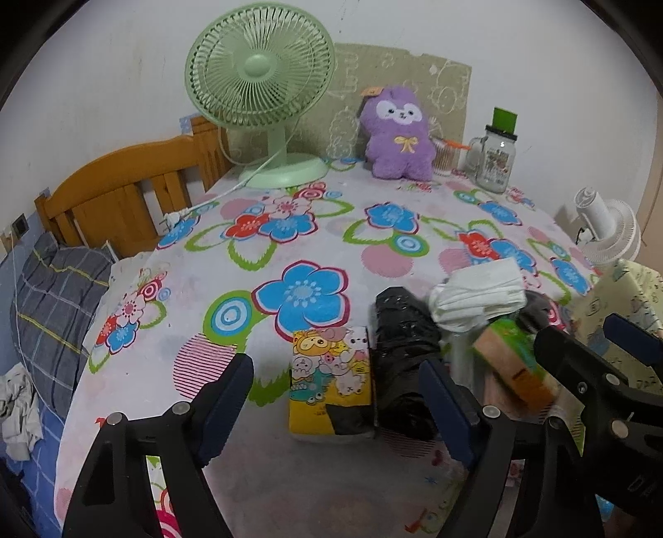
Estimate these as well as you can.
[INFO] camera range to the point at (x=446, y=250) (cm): 27.2
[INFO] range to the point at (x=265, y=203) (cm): 35.5
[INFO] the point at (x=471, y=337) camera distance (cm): 16.2
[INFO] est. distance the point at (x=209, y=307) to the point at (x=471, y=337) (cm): 21.6
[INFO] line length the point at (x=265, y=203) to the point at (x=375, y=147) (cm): 22.5
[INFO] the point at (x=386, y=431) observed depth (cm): 13.8
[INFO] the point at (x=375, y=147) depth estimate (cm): 40.9
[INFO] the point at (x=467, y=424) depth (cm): 6.5
